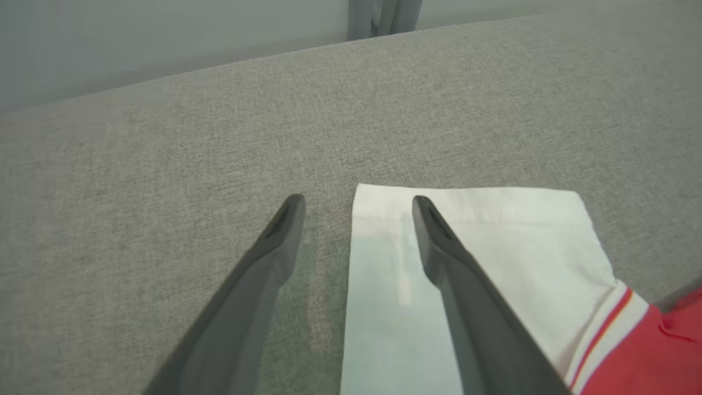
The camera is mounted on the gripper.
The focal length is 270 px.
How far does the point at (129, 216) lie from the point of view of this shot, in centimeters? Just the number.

12.8

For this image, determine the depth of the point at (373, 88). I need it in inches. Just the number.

6.7

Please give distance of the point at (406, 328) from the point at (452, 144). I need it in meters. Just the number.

0.101

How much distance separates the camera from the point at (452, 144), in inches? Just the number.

6.1

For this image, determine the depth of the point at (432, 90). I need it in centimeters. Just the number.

17.1

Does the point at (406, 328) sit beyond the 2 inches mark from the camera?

Yes

